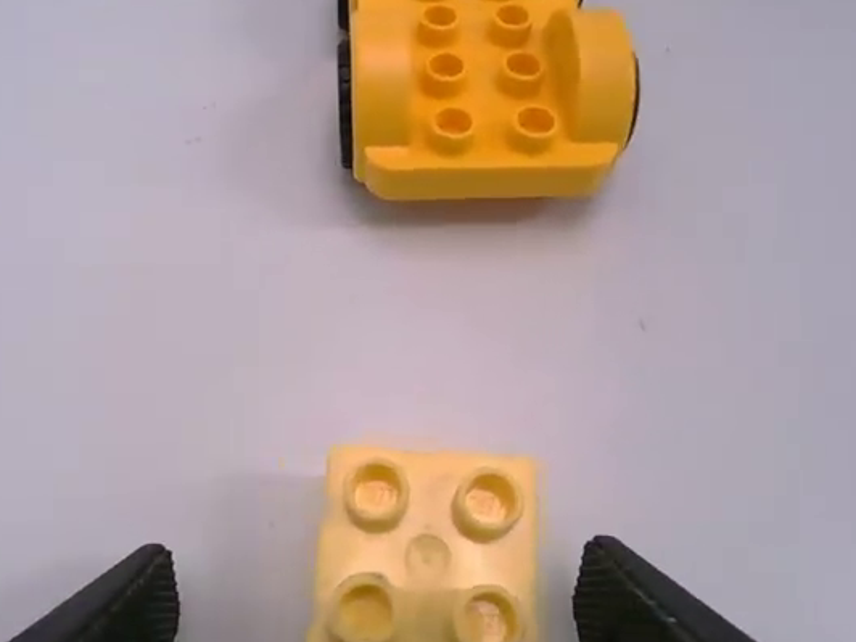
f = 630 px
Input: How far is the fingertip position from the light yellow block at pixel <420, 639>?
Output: around 0.6 inches
